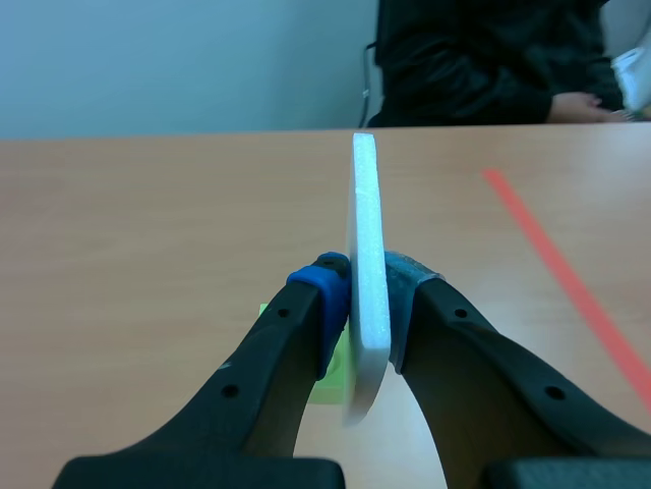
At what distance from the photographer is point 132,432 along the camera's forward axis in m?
0.229

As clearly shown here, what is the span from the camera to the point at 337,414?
241 millimetres

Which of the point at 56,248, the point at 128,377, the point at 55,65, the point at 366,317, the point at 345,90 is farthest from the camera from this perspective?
the point at 345,90

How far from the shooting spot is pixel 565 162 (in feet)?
1.450

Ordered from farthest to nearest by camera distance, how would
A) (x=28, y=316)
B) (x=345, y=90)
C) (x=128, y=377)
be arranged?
(x=345, y=90) > (x=28, y=316) > (x=128, y=377)

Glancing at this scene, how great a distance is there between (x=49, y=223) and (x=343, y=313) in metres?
0.341

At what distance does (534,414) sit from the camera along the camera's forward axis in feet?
0.200

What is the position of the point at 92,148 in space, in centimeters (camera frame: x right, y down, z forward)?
(-25.4, -11.2, 42.5)

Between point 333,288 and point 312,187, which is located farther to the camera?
point 312,187

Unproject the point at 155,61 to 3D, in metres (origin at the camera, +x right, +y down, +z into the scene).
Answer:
(-0.324, -0.357, 0.740)

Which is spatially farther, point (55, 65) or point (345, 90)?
point (345, 90)

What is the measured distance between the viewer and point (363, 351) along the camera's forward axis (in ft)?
0.290

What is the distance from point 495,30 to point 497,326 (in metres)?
0.562

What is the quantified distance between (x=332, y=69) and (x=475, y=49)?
32.2 centimetres

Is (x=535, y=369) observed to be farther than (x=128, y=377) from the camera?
No

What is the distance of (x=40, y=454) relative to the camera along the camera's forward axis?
0.721 feet

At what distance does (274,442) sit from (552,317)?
286mm

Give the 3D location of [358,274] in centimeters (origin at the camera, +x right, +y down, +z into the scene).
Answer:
(0.7, 0.5, 9.7)

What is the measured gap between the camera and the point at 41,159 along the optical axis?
0.407m

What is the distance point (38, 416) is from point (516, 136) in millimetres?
522

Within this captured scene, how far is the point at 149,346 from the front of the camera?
0.877ft

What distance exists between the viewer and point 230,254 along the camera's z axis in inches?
12.88

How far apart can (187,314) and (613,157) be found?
486 mm
